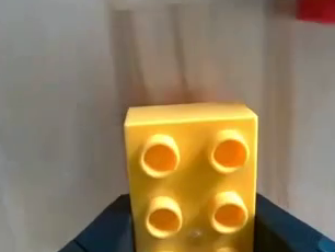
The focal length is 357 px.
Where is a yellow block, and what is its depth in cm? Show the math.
Position in the image: (191, 202)
Endpoints: (134, 223), (253, 217)
Span in the image = sqrt((253 - 134)^2 + (223 - 217)^2) = 119 px
True span ≈ 3.0 cm
Distance from the camera = focal length * true span / span in the image = 357 * 3.0 / 119 = 9.0 cm
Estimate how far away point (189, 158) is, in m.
0.08
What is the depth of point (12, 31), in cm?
10.3
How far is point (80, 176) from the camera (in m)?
0.12
